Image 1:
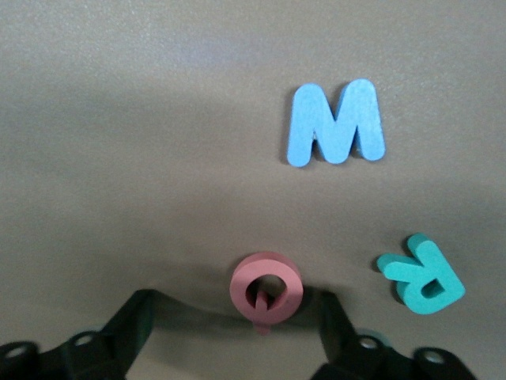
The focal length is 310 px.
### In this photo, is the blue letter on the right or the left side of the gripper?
right

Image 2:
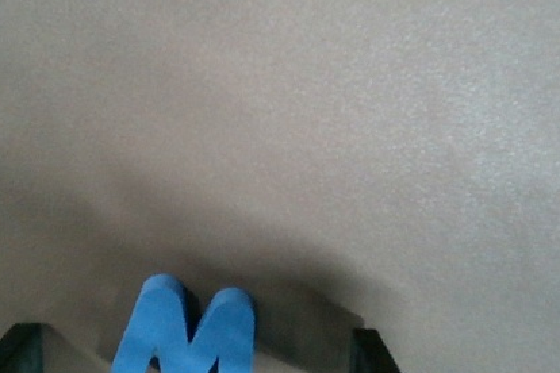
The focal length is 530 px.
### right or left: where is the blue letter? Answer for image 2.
left

